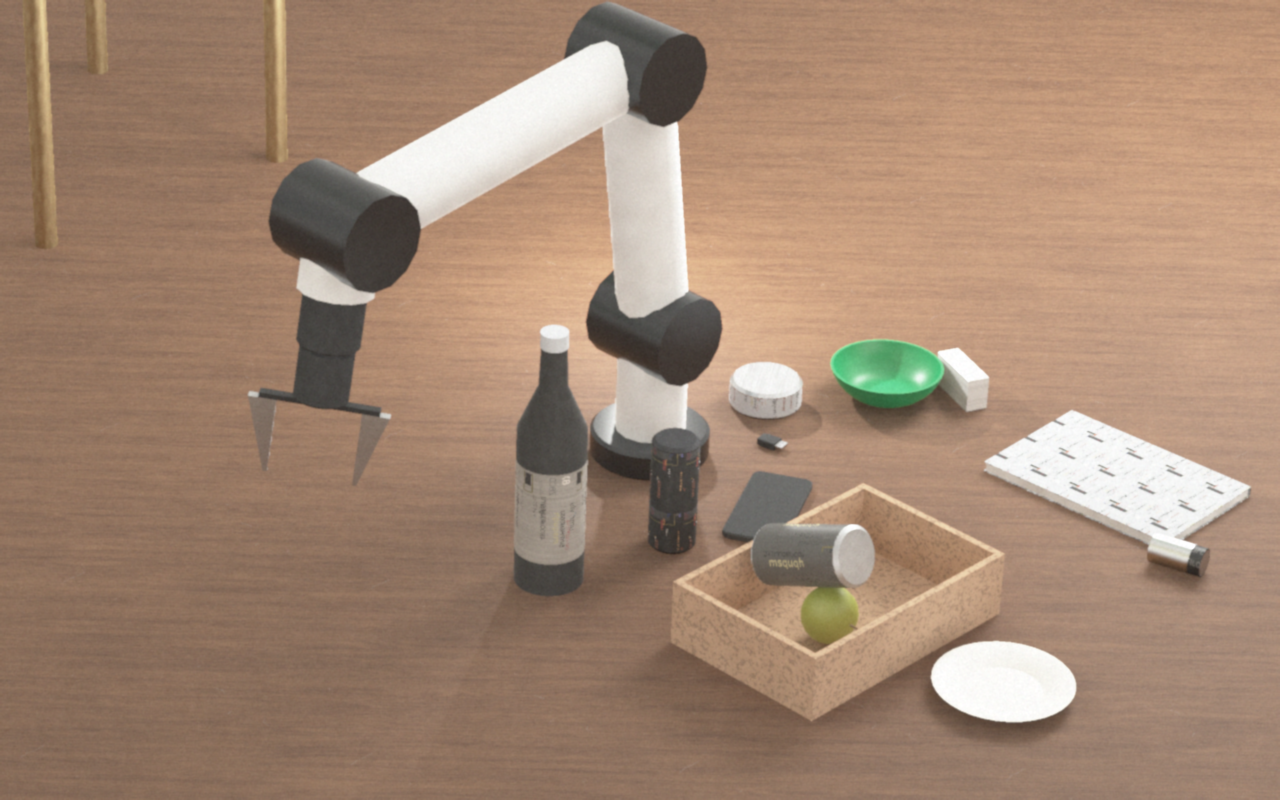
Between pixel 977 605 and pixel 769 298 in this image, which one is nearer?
pixel 977 605

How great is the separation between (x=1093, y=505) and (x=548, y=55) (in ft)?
4.539

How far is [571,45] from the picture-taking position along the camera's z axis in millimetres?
3909

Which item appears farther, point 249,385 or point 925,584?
point 249,385

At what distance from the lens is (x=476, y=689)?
12.311 feet

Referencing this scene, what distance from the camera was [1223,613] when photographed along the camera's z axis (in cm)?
393.0

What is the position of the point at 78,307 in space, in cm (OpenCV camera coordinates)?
(-68.5, -11.3, 445.3)

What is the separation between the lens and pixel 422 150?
12.200 ft

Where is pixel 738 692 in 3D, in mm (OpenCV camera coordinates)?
(102, 301, 3764)

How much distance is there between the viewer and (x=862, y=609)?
3.906 meters

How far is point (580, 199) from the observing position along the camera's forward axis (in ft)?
15.624

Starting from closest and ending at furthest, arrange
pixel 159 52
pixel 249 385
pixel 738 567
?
1. pixel 738 567
2. pixel 249 385
3. pixel 159 52

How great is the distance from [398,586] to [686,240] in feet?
2.978

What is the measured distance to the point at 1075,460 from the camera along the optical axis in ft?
13.724

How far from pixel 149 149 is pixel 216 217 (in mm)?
224

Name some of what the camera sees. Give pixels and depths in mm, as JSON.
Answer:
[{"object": "plug", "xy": [771, 442], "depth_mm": 4201}, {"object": "can", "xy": [812, 555], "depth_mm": 3789}]

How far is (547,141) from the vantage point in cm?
379.9

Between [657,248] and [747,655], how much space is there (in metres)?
0.503
